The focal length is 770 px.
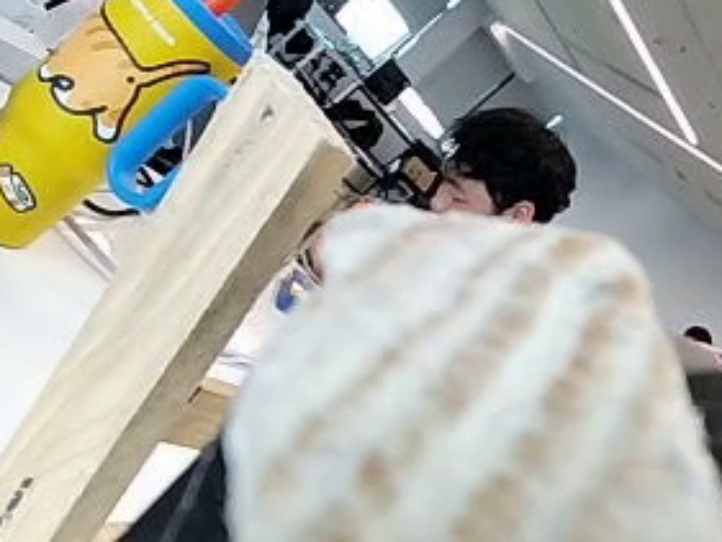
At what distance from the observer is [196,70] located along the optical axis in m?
0.513

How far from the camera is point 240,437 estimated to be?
71 millimetres

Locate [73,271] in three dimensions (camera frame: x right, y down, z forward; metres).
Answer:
(-0.203, 0.001, 0.600)

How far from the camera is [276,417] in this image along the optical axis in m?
0.071

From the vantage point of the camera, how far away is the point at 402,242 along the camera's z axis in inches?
3.32

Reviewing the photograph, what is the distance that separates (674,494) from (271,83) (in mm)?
175

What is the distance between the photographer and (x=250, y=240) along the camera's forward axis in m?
0.216

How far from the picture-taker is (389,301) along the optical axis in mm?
78

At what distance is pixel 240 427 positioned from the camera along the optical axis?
0.072 meters

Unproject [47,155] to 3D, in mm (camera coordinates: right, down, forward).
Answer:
(-192, -72, 526)

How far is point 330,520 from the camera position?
63 mm

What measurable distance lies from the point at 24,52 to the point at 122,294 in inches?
19.55

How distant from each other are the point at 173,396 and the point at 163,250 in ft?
0.145

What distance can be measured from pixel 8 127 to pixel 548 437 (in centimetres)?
52.6

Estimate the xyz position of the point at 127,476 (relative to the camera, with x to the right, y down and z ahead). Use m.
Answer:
(-0.071, 0.064, 0.254)

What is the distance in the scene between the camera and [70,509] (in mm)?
245
